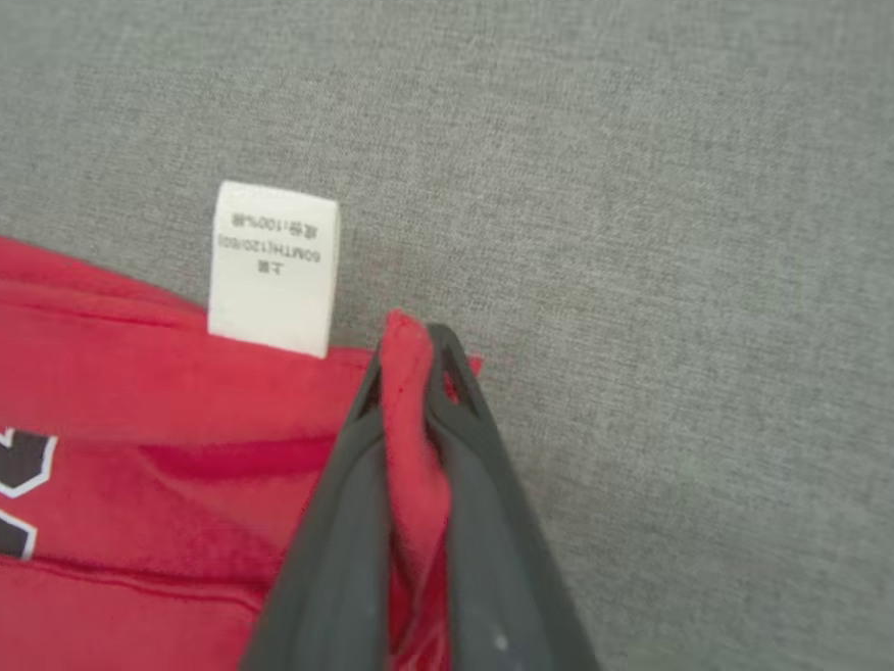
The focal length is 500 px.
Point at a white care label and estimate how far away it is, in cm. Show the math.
Pixel: (274, 223)
Edge pixels: (212, 260), (336, 277)
Size in pixels = √((336 − 212)² + (277 − 260)²) = 125 px
Actual size ≈ 2.6 cm
Distance = focal length × actual size ÷ size in pixels = 500 × 2.6 ÷ 125 = 10.4 cm
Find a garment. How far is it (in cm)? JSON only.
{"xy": [34, 363], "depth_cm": 14.6}
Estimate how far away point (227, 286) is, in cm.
10.6
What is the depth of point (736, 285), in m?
0.126
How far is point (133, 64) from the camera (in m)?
0.178
